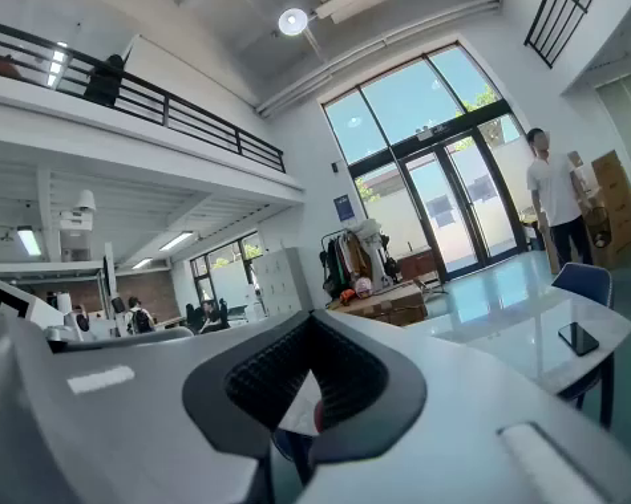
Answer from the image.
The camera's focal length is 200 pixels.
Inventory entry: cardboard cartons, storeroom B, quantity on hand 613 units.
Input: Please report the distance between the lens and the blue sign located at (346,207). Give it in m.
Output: 3.60 metres
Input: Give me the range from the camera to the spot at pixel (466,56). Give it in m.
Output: 2.27 metres
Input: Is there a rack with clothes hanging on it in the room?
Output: Yes, there is.
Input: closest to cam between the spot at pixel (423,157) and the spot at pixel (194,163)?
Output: the spot at pixel (194,163)
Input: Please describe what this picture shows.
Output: The picture shows a bright, high-ceilinged indoor workspace with a mezzanine, tall windows, a rack of clothes, and a person in a white top standing at the right, with part of a black and grey device in the foreground.
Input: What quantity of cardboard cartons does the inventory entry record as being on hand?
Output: 613 units
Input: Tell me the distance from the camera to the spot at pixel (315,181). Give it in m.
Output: 3.79 metres
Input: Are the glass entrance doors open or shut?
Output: The glass entrance doors appear to be shut.
